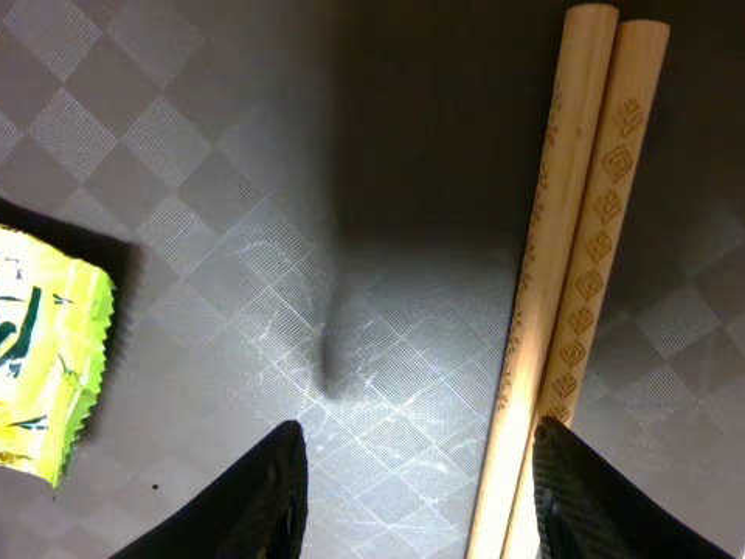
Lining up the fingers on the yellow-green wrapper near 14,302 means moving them 8.1cm left and 2.4cm up.
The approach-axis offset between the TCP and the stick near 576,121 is 1.5cm.
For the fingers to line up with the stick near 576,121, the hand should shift 2.8cm right.
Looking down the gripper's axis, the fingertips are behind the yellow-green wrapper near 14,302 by 1.9cm.
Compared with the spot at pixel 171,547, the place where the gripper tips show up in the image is higher.
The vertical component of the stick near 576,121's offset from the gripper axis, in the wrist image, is 6.0cm up.
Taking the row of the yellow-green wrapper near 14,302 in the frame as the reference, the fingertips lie below it.
